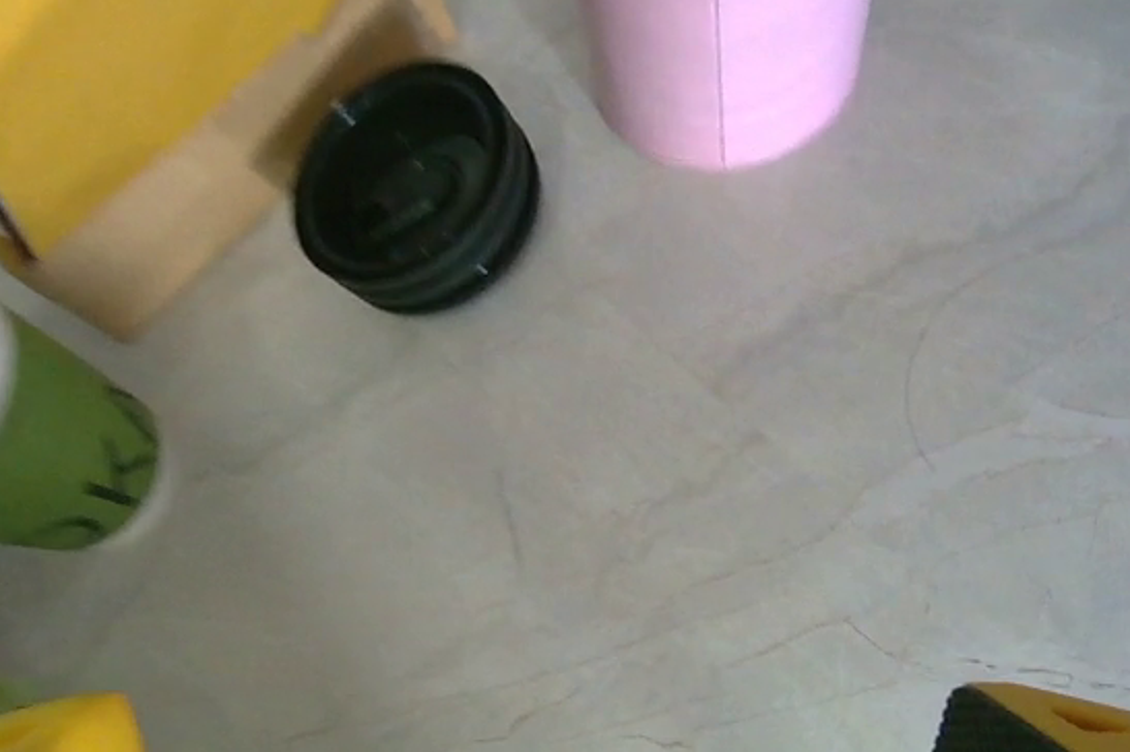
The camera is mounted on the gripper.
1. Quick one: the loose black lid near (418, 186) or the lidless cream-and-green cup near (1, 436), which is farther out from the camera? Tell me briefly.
Probably the loose black lid.
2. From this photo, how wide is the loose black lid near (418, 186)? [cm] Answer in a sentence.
It measures about 8.4 centimetres.
